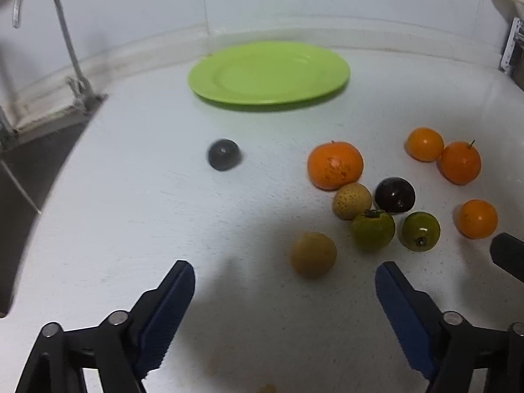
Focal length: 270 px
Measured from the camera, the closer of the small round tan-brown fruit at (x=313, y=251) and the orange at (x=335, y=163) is the small round tan-brown fruit.
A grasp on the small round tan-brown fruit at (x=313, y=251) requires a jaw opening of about 2.7 cm.
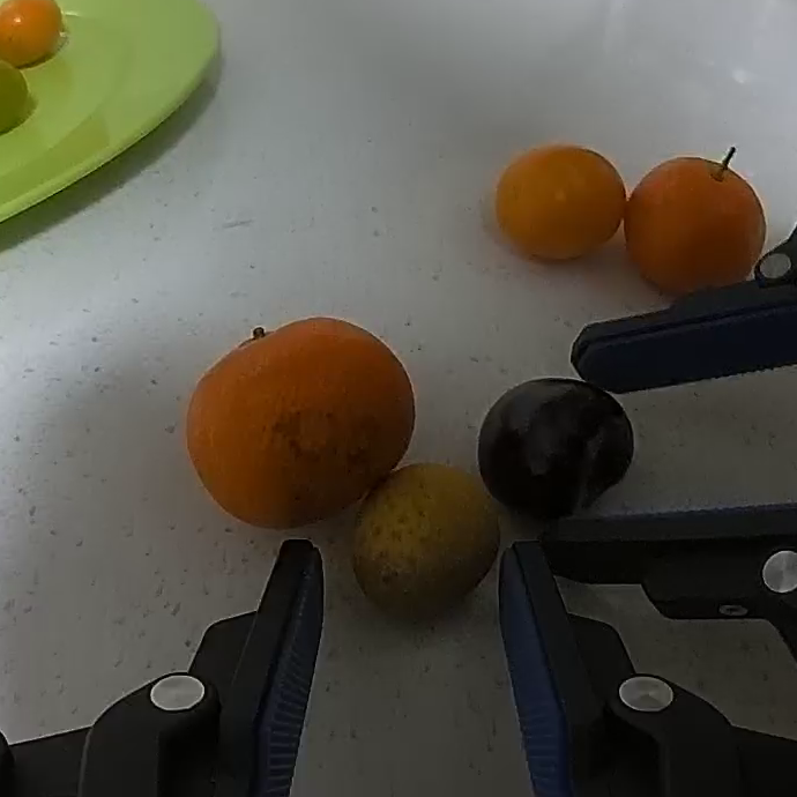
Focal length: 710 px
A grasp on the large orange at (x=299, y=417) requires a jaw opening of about 4.0 cm.
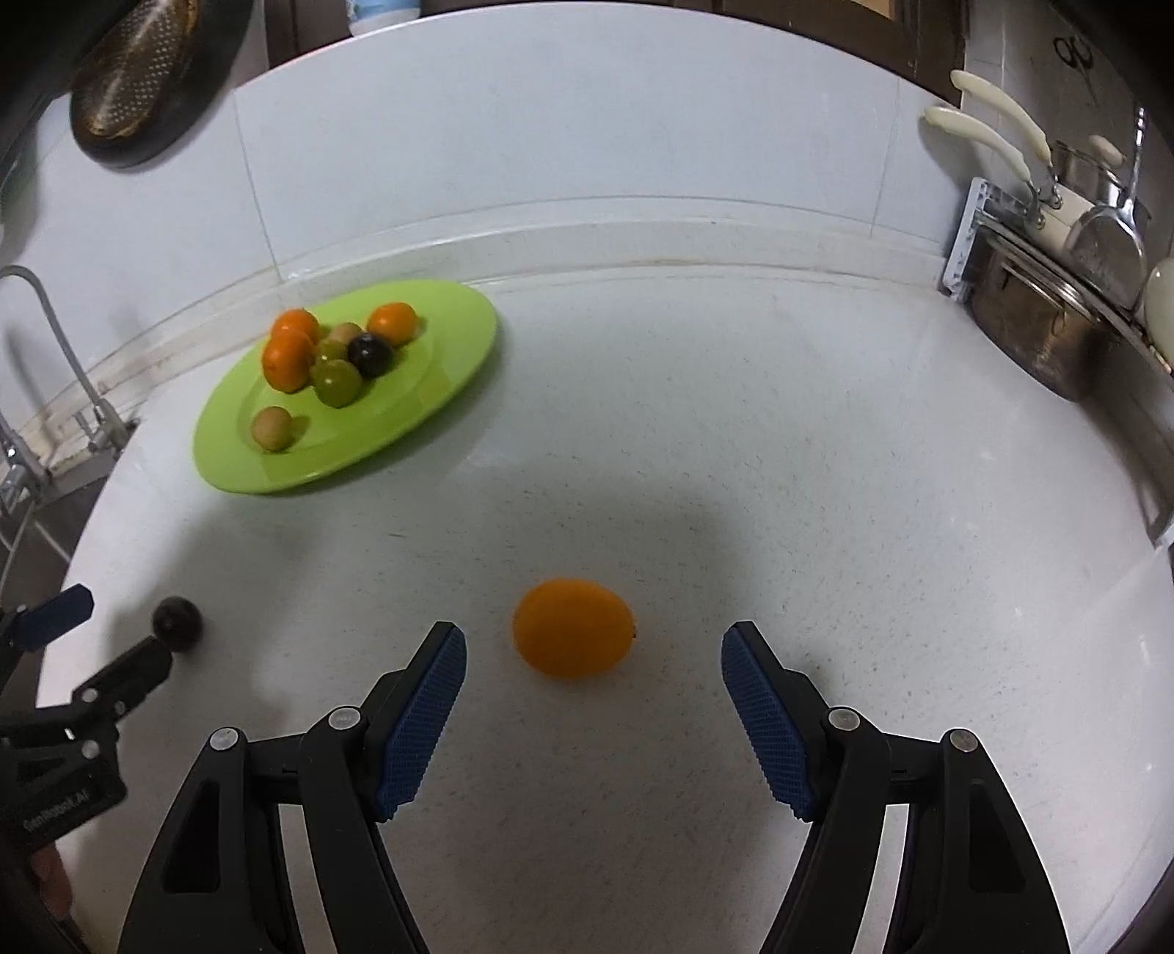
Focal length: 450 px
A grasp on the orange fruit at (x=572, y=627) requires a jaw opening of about 3.8 cm.
